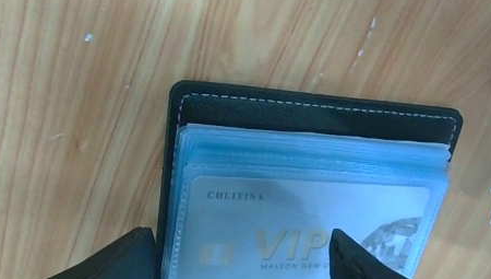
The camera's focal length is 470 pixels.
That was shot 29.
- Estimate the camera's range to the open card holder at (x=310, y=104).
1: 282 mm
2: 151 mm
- 2
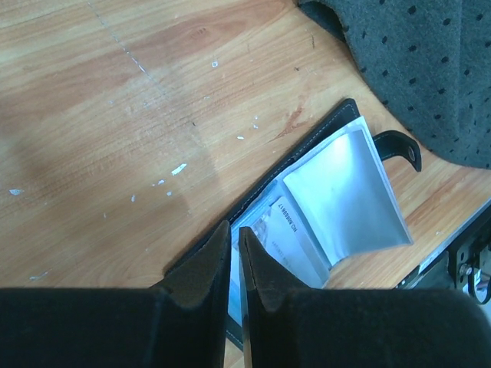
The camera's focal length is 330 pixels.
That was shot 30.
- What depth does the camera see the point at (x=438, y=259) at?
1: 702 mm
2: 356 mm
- 2
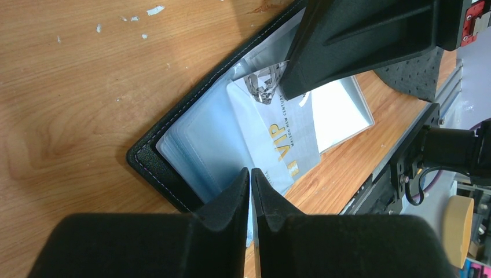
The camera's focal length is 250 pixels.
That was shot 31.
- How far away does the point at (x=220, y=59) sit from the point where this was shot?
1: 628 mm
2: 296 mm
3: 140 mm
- 3
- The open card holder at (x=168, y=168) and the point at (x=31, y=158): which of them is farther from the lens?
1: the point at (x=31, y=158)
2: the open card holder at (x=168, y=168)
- 2
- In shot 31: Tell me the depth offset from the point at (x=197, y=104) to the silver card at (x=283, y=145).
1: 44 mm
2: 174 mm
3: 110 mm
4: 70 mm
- 1
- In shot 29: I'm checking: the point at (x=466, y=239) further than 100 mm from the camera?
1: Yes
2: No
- 1
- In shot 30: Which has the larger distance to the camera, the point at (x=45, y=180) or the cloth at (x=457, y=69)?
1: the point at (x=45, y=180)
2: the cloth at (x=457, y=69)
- 2
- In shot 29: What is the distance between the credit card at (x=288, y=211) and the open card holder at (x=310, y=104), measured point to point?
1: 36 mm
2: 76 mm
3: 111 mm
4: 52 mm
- 1
